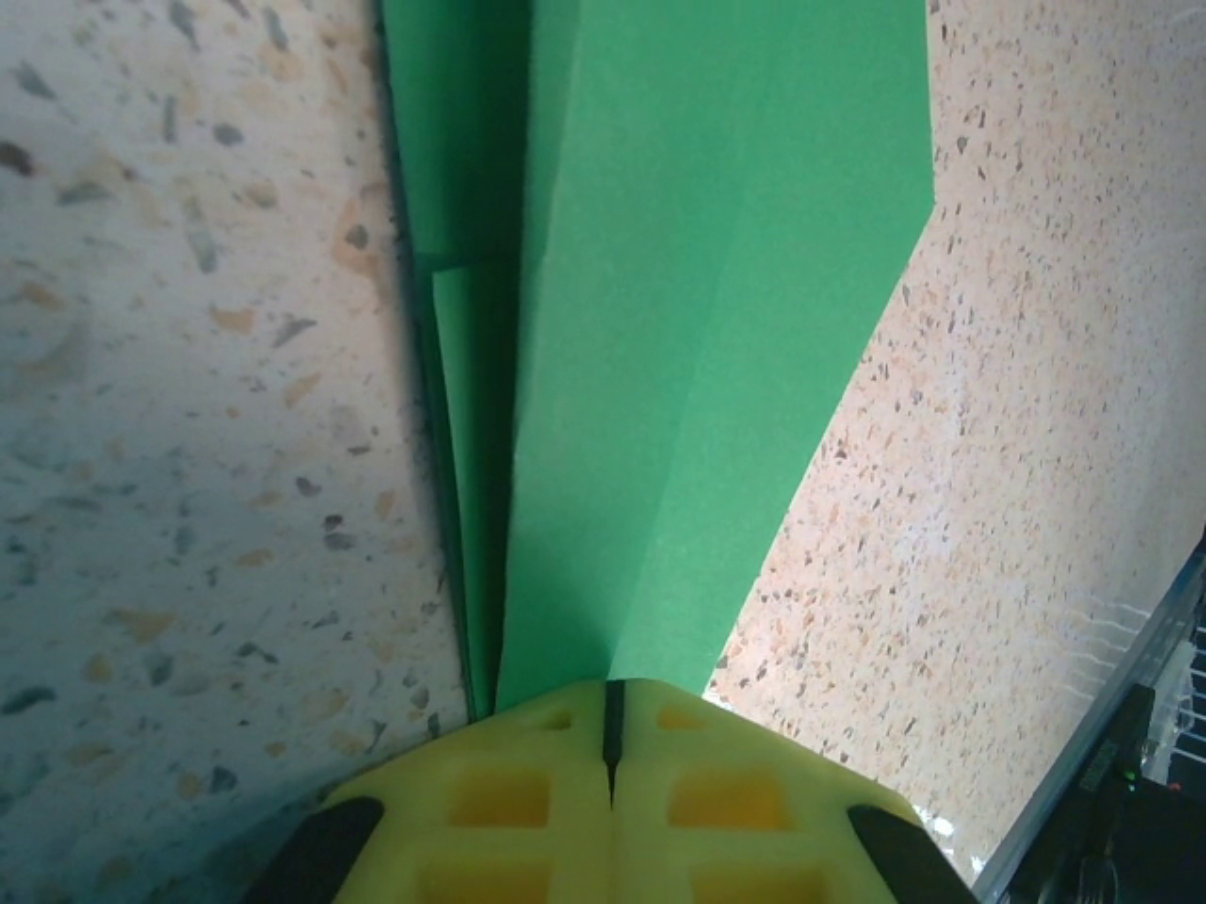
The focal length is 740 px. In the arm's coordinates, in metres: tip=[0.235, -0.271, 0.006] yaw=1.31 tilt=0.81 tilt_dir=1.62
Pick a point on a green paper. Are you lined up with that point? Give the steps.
Green paper: at (668, 113)
Where the gripper would land if lowered vertically: (597, 710)
Error right in the picture ≈ 0.000 m
Error up in the picture ≈ 0.070 m
Picture right, in the arm's axes = (cos(yaw), sin(yaw)) = (cos(1.31), sin(1.31)) = (0.258, 0.966)
Picture up, in the arm's axes = (-sin(yaw), cos(yaw)) = (-0.966, 0.258)
Move = error right × picture right + error up × picture up = 0.000 × (0.258, 0.966) + 0.070 × (-0.966, 0.258) = (-0.068, 0.018) m
New position = tip + move = (0.235, -0.271) + (-0.068, 0.018) = (0.167, -0.253) m
Length of the move = √((-0.068)² + 0.018²) = 0.070 m
Lined up (within 0.02 m)? 0.070 ≥ 0.02, so no
